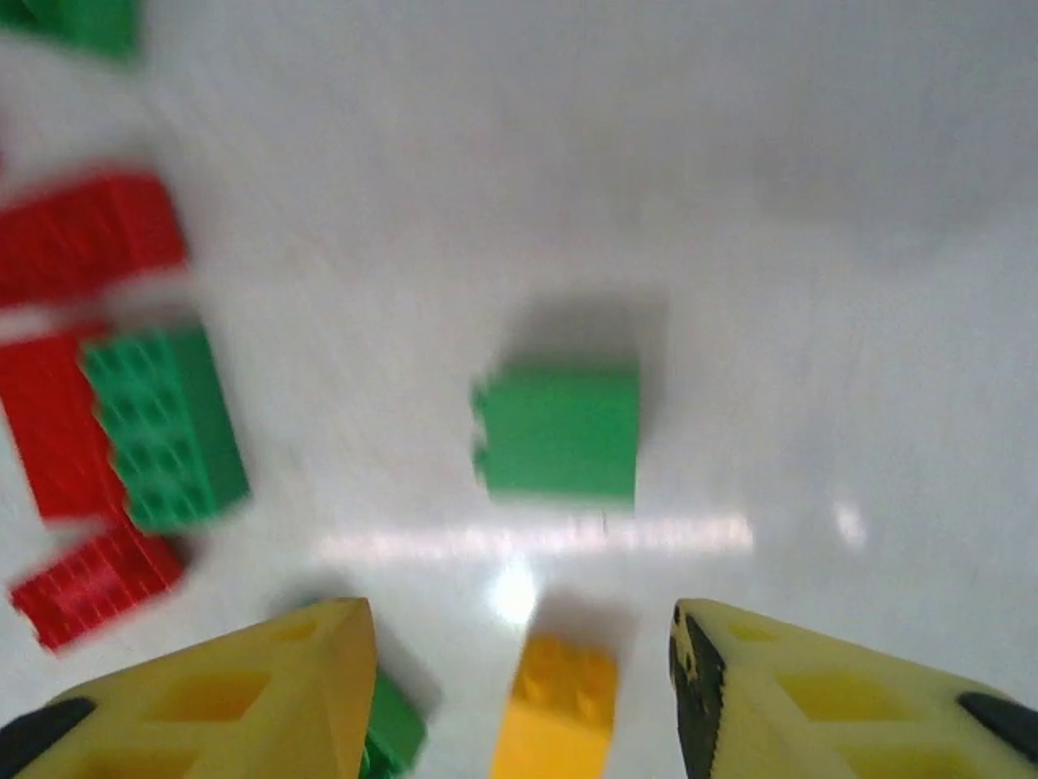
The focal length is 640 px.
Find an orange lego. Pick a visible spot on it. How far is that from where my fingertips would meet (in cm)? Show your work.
Where the fingertips would meet: pixel (521, 632), depth: about 9.3 cm
Orange lego: pixel (555, 714), depth: about 18.1 cm
Forward = object depth - fingertip depth = 18.1 - 9.3 = 8.8 cm
Right of the fingertips: about 1.1 cm
Down from the fingertips: about 5.7 cm
Straight-line distance = sqrt(forward^2 + right^2 + down^2) = sqrt(8.8^2 + 1.1^2 + 5.7^2) = 10.5 cm
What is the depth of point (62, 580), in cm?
22.5
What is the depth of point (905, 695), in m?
0.063
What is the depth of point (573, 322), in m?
0.185
